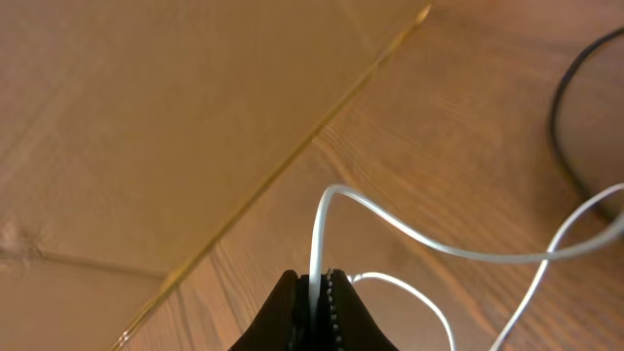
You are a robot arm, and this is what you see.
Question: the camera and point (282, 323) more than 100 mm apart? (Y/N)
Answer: N

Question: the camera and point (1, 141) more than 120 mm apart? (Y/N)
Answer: Y

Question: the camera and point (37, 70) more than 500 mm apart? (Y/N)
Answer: N

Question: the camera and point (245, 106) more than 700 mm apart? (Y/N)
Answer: N

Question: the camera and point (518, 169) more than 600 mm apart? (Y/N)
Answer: N

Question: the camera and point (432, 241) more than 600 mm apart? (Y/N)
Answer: N

